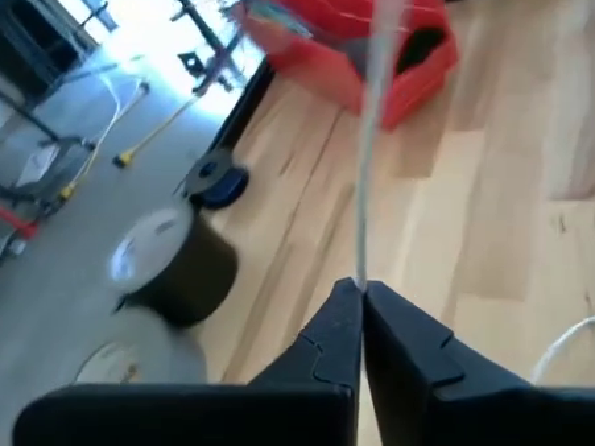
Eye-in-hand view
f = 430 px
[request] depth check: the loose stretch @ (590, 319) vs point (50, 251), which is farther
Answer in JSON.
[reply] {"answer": "point (50, 251)"}
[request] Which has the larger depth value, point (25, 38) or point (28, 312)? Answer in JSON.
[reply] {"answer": "point (25, 38)"}
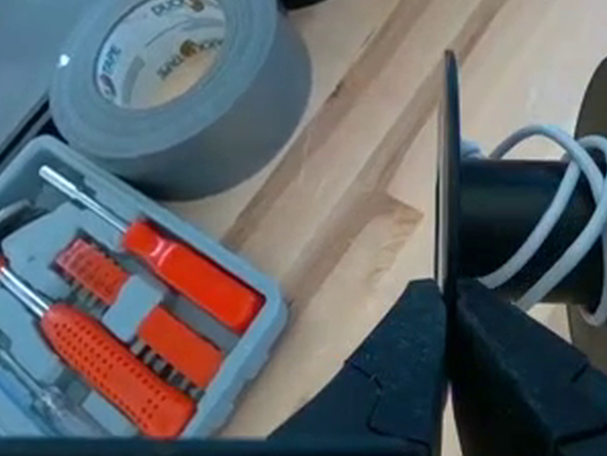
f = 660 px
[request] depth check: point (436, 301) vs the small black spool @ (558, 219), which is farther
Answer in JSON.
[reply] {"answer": "small black spool @ (558, 219)"}
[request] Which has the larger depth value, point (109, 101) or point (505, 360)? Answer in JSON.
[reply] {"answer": "point (109, 101)"}
